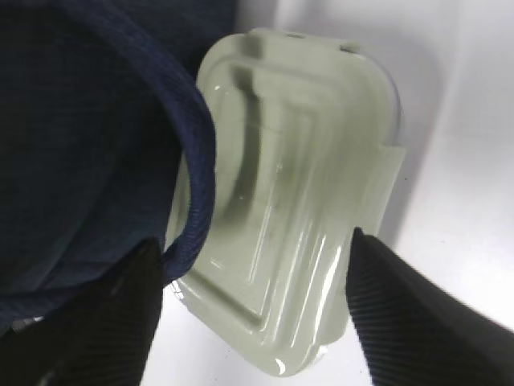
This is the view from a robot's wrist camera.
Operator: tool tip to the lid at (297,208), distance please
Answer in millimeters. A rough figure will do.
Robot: 50 mm
